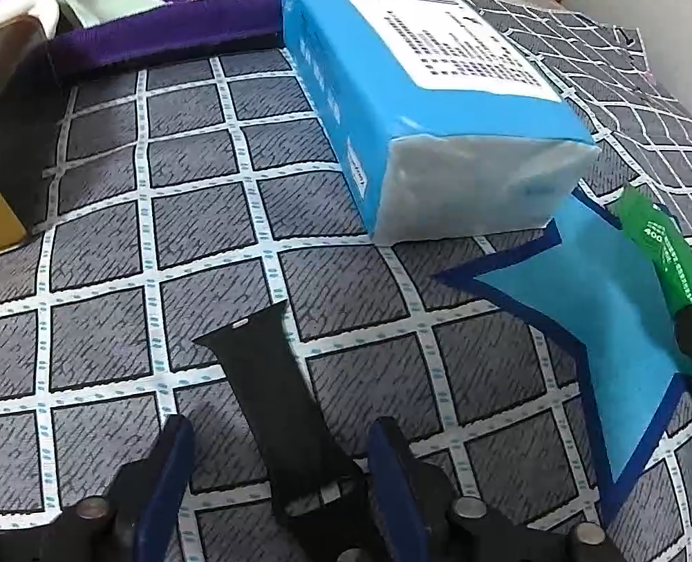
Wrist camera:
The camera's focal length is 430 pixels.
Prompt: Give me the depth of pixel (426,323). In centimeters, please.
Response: 14.1

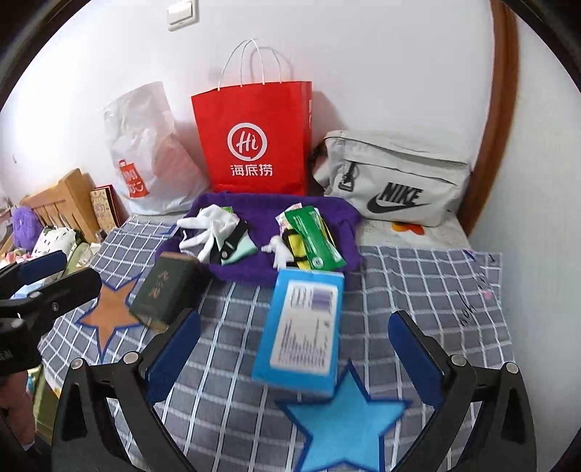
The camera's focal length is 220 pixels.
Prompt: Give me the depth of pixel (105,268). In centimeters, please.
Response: 37.7

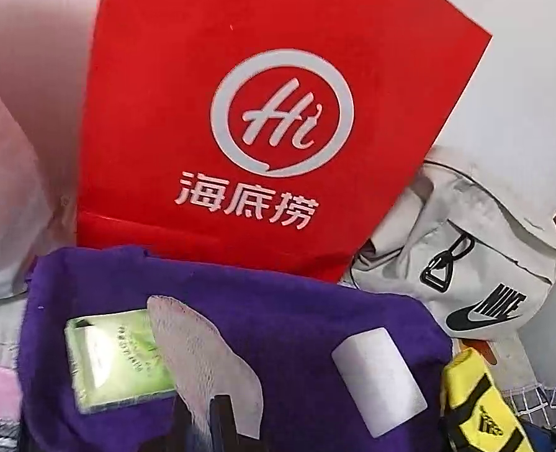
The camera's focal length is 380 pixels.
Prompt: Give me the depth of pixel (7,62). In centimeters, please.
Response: 23.0

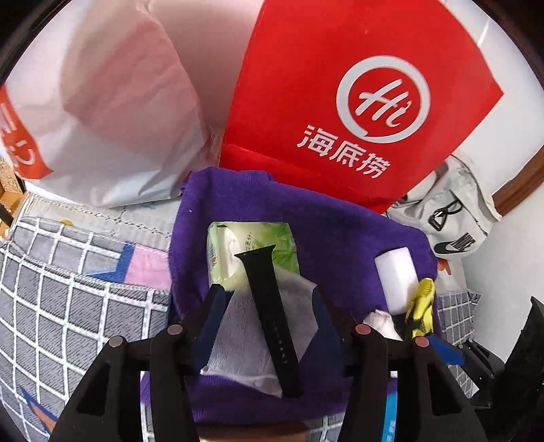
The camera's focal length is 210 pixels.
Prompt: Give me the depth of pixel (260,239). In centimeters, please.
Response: 17.0

